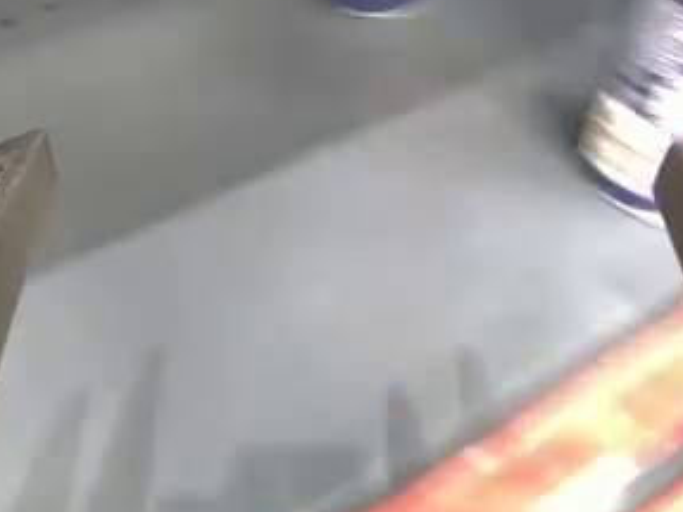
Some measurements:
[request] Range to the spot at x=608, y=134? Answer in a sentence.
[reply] In this image, the depth of the spot at x=608, y=134 is roughly 30.4 centimetres.
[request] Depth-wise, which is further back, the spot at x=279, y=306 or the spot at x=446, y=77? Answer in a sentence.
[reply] Out of the spot at x=279, y=306 and the spot at x=446, y=77, the one further from the camera is the spot at x=446, y=77.
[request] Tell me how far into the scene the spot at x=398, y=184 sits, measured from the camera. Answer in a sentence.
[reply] The spot at x=398, y=184 lies at roughly 32.4 centimetres from the camera.
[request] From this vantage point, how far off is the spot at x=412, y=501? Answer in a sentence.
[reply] The image puts the spot at x=412, y=501 at a depth of 24.4 centimetres.
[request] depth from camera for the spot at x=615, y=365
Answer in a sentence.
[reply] Looking through the camera, the spot at x=615, y=365 is about 27.9 centimetres away.
